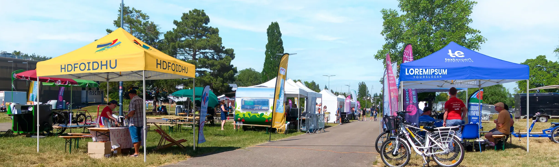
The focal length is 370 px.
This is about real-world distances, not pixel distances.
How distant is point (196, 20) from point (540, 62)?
53.2 m

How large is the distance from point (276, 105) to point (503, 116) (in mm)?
6981

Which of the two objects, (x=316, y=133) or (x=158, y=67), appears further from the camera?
(x=316, y=133)

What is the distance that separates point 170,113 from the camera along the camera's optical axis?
32.5 m

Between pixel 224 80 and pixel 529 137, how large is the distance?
35236mm

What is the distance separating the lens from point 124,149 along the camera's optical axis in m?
8.43

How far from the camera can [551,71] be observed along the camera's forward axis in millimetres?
57226

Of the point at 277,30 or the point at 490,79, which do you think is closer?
the point at 490,79

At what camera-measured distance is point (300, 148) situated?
10328 mm

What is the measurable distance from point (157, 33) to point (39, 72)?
32941 mm

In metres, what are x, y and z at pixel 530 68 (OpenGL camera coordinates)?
(38.94, 2.28, -58.03)

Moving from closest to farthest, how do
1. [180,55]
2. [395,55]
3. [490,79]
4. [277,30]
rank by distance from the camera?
[490,79] → [395,55] → [180,55] → [277,30]

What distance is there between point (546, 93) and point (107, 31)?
1521 inches

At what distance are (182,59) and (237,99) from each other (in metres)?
28.1

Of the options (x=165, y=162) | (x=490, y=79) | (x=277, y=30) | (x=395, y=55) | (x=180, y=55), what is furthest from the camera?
(x=277, y=30)

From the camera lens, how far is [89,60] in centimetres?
778

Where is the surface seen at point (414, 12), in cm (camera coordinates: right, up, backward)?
(1139, 601, -3149)

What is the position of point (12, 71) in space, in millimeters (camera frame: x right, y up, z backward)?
(-28303, 1269, -39548)

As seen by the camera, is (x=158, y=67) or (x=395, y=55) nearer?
(x=158, y=67)

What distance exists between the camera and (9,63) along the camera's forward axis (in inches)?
1557

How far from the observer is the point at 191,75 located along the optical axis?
29.2 feet

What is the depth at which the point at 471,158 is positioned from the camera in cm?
812

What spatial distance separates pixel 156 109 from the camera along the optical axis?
34698mm
